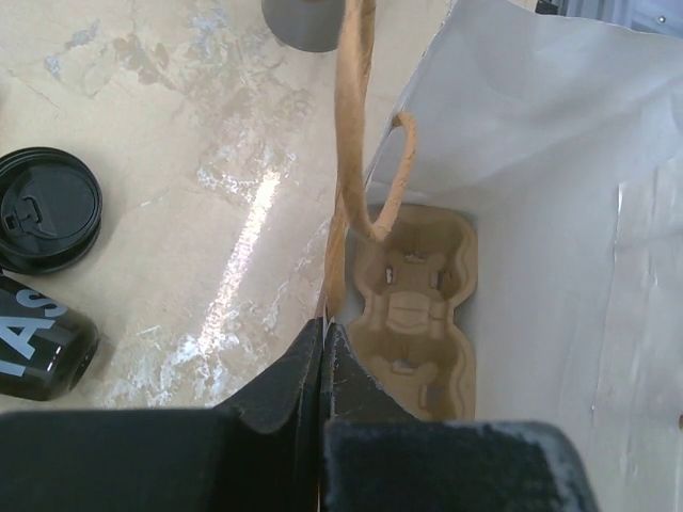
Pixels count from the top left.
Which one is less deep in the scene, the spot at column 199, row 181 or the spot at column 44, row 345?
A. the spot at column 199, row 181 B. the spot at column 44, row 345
B
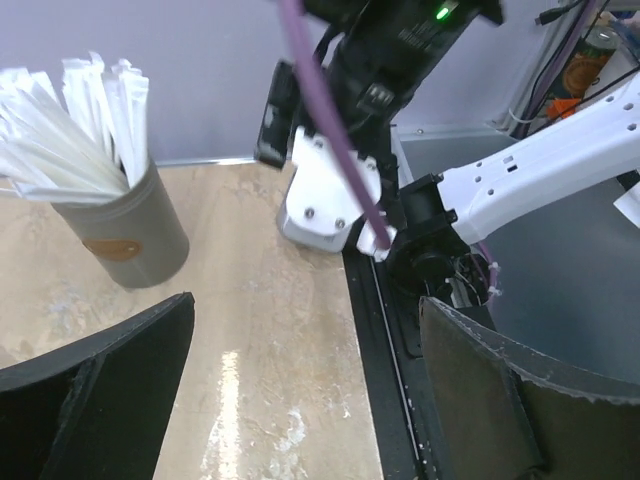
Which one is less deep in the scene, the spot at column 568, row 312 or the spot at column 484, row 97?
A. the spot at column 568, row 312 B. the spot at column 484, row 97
A
